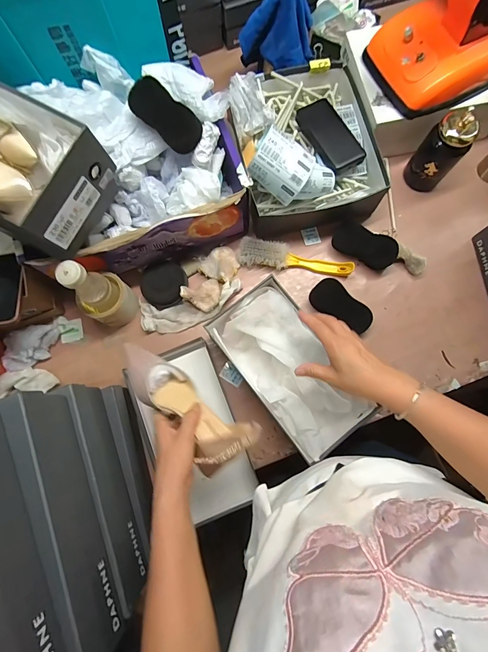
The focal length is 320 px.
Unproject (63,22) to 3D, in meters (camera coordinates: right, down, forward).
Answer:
(-0.267, -0.448, 0.479)

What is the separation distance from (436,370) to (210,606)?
53.5 centimetres

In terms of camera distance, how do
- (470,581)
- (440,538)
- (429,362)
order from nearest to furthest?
(470,581)
(440,538)
(429,362)

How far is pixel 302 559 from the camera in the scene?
0.894 feet

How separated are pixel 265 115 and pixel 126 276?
420mm

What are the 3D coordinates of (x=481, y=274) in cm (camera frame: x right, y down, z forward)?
(47.9, -10.4, 65.5)

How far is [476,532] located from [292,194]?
21.29 inches

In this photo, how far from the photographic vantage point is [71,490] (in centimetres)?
38.2

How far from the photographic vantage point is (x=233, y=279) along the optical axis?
0.664m

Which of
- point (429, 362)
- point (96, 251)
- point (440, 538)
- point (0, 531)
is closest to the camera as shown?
point (440, 538)

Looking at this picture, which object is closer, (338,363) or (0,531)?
(0,531)

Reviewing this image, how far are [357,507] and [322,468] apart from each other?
0.458 ft

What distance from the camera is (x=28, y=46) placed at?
1.635 ft

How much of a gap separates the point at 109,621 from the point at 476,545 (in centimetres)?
38.6

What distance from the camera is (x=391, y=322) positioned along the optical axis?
636 millimetres

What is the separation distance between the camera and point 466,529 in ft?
0.763

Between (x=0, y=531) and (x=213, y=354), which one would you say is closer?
(x=0, y=531)

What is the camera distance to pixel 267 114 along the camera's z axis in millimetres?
632

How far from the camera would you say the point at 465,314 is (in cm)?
64.0

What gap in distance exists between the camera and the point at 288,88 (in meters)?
0.679

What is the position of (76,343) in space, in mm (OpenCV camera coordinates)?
(-339, 36, 656)

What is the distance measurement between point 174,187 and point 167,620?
0.606 meters
